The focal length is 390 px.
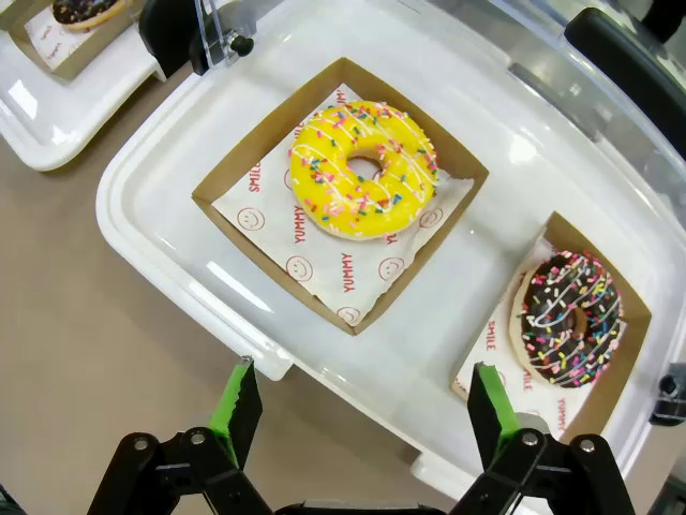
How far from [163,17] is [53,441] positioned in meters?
0.32

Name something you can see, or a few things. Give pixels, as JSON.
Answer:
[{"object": "yellow sprinkled ring donut", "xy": [364, 167]}]

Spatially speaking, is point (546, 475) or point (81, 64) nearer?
point (546, 475)

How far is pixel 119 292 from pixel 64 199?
0.09 metres

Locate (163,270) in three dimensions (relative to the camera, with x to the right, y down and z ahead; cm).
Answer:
(-10.9, 0.3, 21.8)

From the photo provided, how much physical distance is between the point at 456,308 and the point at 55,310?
0.952 feet

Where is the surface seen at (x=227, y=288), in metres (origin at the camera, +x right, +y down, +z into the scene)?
(-0.073, 0.013, 0.238)

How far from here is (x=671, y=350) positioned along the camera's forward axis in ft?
0.81

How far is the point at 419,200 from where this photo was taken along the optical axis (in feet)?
0.75

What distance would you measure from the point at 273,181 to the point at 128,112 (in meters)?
0.14

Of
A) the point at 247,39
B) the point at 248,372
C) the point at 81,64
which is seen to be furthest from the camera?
the point at 81,64

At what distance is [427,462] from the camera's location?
0.22 m

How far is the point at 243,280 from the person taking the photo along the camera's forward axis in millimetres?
240

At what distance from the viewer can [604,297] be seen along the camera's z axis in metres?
0.23

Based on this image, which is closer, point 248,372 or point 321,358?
point 248,372

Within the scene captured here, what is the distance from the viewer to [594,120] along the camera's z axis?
27.2 centimetres

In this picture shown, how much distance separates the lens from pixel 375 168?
26.2 cm

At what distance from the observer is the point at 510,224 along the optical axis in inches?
10.54
